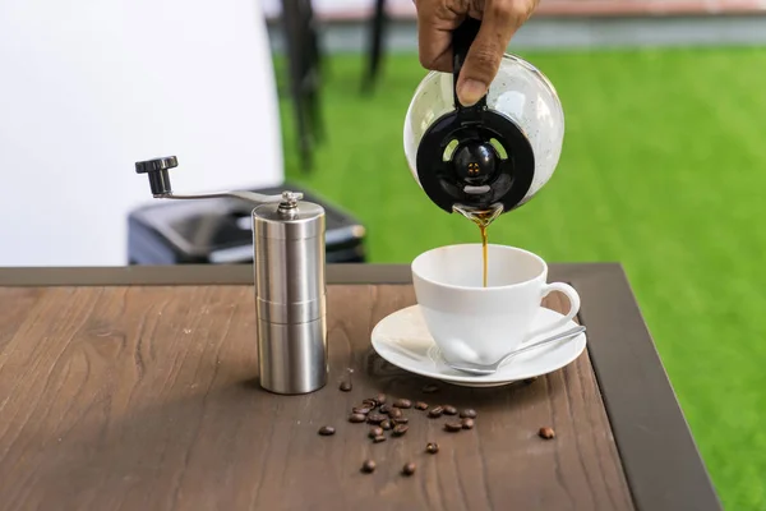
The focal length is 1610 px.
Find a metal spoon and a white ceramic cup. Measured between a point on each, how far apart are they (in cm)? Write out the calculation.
Metal spoon: at (497, 364), depth ≈ 115.7 cm
White ceramic cup: at (480, 305), depth ≈ 113.8 cm
Difference in the image plane ≈ 4.5 cm
Depth difference = 115.7 - 113.8 = 1.9 cm
Distance = √(difference in the image plane² + depth difference²) = √(4.5² + 1.9²) = 4.9 cm
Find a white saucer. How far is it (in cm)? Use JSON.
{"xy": [428, 359], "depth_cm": 118.9}
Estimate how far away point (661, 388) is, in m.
1.154
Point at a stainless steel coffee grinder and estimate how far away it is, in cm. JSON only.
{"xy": [278, 281], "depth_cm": 113.5}
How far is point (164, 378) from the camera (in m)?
1.184
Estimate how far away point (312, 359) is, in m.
1.154
